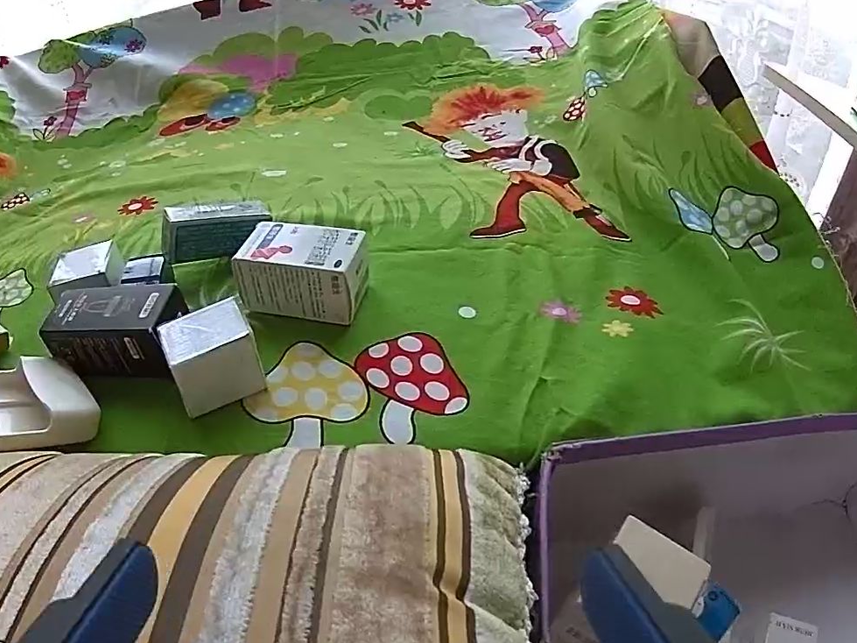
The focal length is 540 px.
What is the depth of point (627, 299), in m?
0.302
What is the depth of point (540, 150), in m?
0.435
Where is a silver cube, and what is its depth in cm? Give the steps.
Location: (214, 356)
Endpoints: (194, 311), (232, 402)
Size in the image = sqrt((232 - 194)**2 + (402 - 311)**2) = 99 px
Actual size ~ 5.0 cm
Depth = focal length * actual size / size in the image = 540 * 5.0 / 99 = 27.3 cm
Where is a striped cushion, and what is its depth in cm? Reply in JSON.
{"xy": [232, 634], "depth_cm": 12.5}
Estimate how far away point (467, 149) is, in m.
0.447
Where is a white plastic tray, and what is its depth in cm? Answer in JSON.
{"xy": [21, 405], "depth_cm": 25.8}
